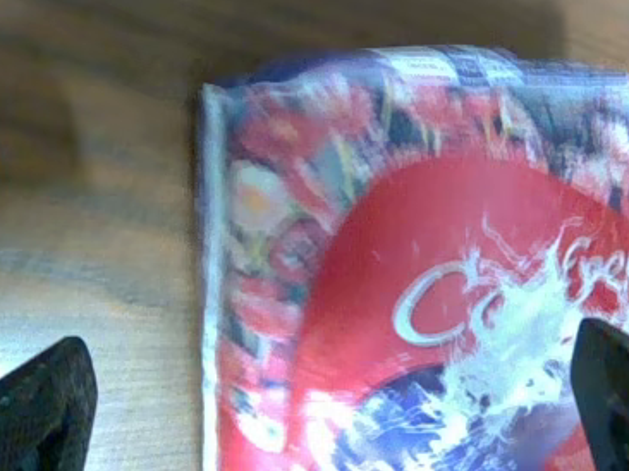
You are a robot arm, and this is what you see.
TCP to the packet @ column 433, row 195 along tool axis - 27mm.
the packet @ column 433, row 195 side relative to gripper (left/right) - Right.
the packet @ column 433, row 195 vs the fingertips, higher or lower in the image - Higher.
